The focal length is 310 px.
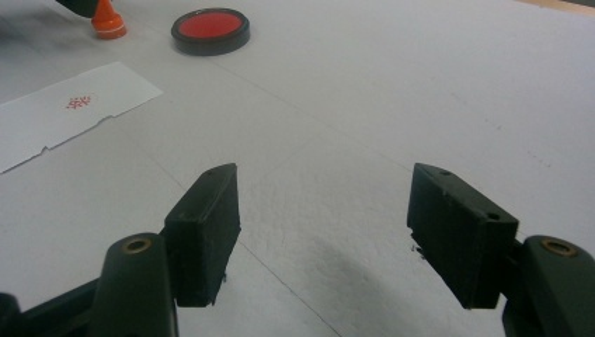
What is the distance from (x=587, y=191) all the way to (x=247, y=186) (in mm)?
178

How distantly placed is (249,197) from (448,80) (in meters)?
0.175

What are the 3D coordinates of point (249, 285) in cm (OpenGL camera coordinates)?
(-2.0, -5.0, -12.8)

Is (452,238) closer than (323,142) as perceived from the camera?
Yes

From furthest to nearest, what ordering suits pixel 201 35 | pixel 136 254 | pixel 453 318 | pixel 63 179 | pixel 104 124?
1. pixel 201 35
2. pixel 104 124
3. pixel 63 179
4. pixel 453 318
5. pixel 136 254

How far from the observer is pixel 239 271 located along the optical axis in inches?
5.22

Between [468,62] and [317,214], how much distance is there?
191 millimetres

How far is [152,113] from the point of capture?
207 mm

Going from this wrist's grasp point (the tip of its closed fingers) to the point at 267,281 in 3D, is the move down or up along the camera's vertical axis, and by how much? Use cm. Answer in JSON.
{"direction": "down", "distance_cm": 4.2}

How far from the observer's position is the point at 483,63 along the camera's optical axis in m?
0.243

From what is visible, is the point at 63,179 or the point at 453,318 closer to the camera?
the point at 453,318

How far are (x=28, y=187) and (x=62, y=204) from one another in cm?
2.7

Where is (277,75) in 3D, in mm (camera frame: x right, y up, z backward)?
(-15, 72, -236)

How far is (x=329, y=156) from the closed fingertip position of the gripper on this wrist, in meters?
0.067

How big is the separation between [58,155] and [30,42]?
0.573 ft

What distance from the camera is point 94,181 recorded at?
0.168 metres

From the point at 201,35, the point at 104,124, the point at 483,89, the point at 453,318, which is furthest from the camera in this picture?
the point at 201,35

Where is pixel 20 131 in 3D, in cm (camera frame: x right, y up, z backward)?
(-17.8, 2.4, -19.5)

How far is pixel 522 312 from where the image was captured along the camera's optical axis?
0.061 m

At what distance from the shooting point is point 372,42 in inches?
10.56

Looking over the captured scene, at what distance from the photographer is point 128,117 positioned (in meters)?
0.204

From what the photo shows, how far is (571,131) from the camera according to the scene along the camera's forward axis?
18.9cm

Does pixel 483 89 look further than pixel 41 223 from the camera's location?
Yes

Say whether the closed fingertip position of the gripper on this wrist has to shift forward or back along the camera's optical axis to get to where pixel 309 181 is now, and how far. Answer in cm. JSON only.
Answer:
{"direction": "forward", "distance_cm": 5.3}

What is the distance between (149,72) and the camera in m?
0.242

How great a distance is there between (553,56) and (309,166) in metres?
0.235

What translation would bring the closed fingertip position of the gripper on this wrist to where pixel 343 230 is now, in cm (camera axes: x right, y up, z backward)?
(1.3, -2.3, -3.3)
